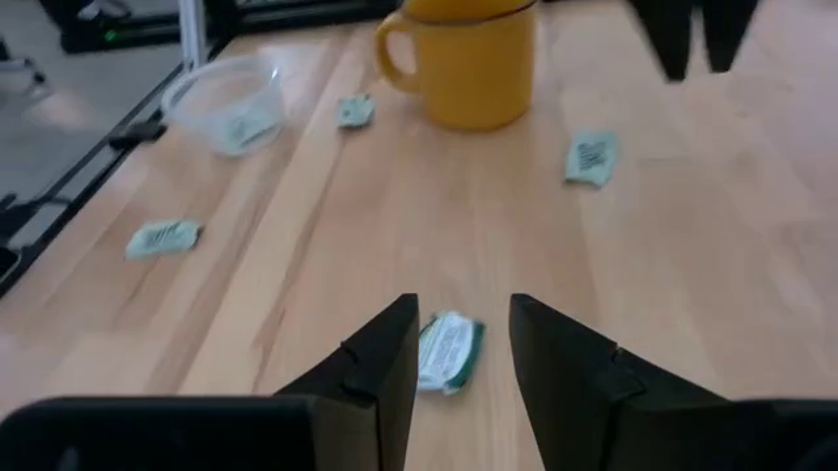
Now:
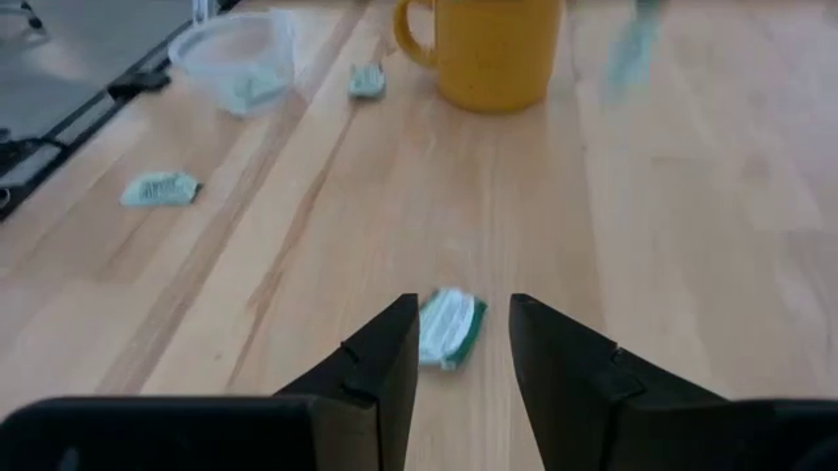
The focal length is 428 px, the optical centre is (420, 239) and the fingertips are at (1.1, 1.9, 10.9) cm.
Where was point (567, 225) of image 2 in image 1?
[559, 236]
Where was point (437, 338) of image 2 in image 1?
[438, 364]
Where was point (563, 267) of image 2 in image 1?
[558, 278]
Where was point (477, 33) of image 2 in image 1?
[454, 58]
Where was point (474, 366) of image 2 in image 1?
[476, 390]
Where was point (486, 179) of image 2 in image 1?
[476, 198]
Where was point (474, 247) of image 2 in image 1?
[470, 267]
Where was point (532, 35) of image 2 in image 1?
[508, 55]
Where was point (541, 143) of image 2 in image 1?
[527, 156]
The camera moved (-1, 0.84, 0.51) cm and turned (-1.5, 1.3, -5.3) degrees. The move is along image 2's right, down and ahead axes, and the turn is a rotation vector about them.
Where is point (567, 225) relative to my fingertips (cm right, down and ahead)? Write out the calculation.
Match in image 1: (559, 236)
Lens distortion: small
With the camera's turn undone = (559, 236) rotated by (1.5, -1.3, 5.3) degrees = (549, 237)
Disparity in x = 549 - 567 = -18 px
Pixels from centre = 549 - 420 = 129 px
Depth = (focal length * move right - pixels from centre * move ahead) / disparity = (428 * (-1) - 129 * 0.51) / (-18) = (-428 - 65.79) / (-18) = -493.79 / (-18) = 27.4 cm
Right of the camera = (x - centre x) * depth / focal length = (567 - 420) * 27.4 / 428 = 9.4 cm
Down from the camera = (y - centre y) * depth / focal length = (225 - 239) * 27.4 / 428 = -0.9 cm
From the fingertips = (right, down, depth) - fingertips = (9.4, -0.9, 27.4) - (1.1, 1.9, 10.9) = (8.3, -2.8, 16.5) cm
Would the fingertips close on that exact spot? no
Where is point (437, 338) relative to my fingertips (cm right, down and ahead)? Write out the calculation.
Match in image 1: (438, 364)
Lens distortion: small
With the camera's turn undone = (438, 364) rotated by (1.5, -1.3, 5.3) degrees = (417, 353)
Disparity in x = 417 - 437 = -20 px
Pixels from centre = 417 - 420 = -3 px
Depth = (focal length * move right - pixels from centre * move ahead) / disparity = (428 * (-1) - (-3) * 0.51) / (-20) = (-428 - (-1.53)) / (-20) = -426.47 / (-20) = 21.3 cm
Right of the camera = (x - centre x) * depth / focal length = (437 - 420) * 21.3 / 428 = 0.8 cm
Down from the camera = (y - centre y) * depth / focal length = (338 - 239) * 21.3 / 428 = 4.9 cm
From the fingertips = (right, down, depth) - fingertips = (0.8, 4.9, 21.3) - (1.1, 1.9, 10.9) = (-0.3, 3.0, 10.4) cm
Would the fingertips close on that exact spot? no
